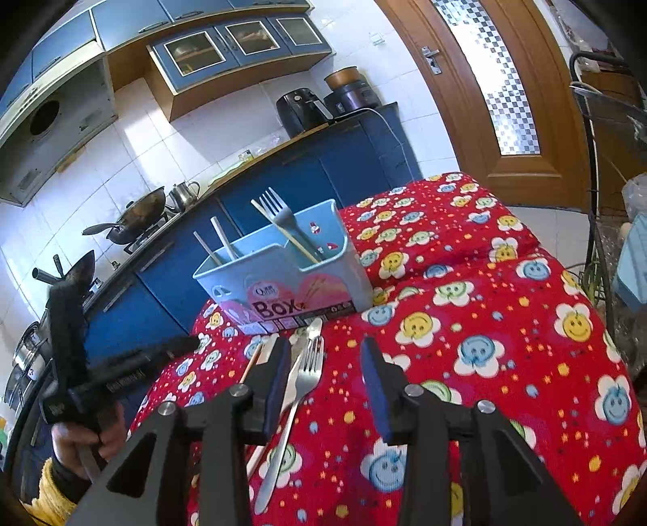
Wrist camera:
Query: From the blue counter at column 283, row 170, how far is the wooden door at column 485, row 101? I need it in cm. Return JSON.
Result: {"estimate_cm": 112.7}
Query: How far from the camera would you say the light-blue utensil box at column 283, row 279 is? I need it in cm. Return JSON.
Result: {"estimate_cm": 24.5}
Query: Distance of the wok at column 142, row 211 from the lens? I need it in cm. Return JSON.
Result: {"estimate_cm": 72.9}
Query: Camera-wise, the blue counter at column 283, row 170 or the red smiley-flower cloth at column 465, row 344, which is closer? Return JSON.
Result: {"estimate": "red smiley-flower cloth"}
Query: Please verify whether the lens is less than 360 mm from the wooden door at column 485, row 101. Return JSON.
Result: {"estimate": false}
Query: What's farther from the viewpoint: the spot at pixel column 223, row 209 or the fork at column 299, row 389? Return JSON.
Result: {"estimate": "spot at pixel column 223, row 209"}
